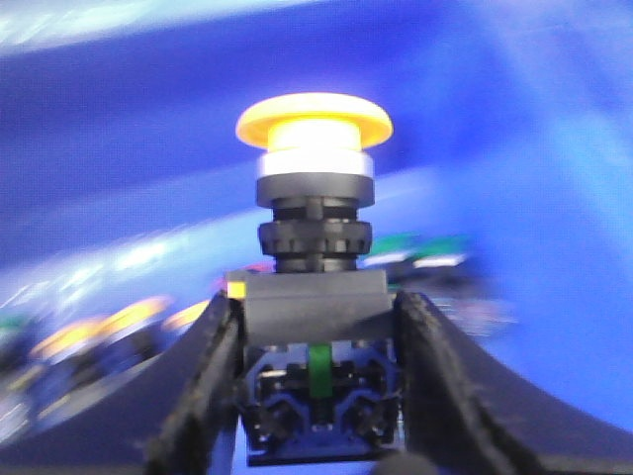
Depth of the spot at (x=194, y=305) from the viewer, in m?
0.374
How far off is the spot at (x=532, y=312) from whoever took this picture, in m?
0.299
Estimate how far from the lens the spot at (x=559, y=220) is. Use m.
0.260
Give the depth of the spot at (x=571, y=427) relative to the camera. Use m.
0.068
